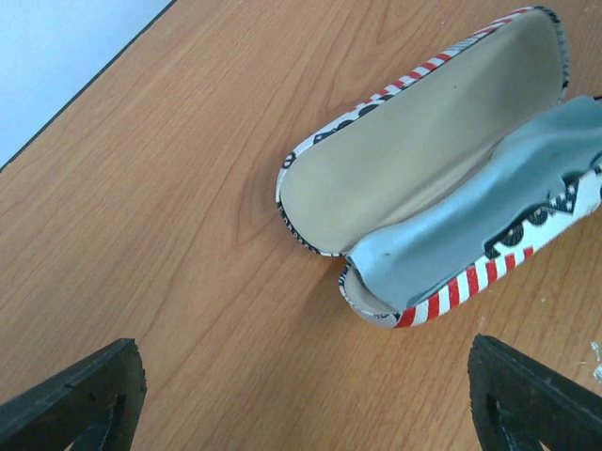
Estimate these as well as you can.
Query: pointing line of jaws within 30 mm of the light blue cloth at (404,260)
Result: no
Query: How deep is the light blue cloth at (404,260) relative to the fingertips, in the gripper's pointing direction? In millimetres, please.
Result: ~70 mm
